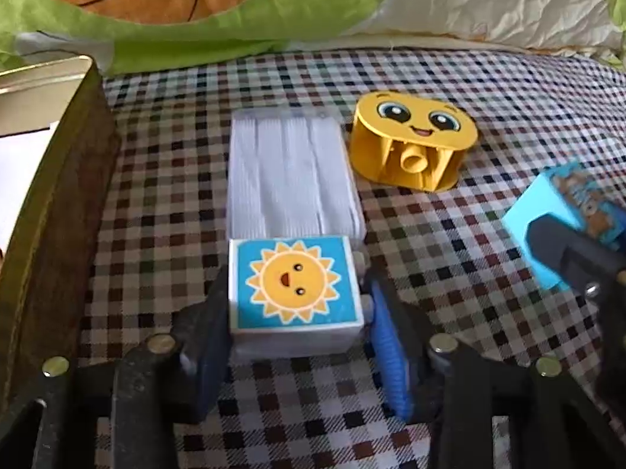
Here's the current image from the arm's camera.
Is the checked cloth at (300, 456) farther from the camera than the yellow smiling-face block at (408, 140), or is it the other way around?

The yellow smiling-face block

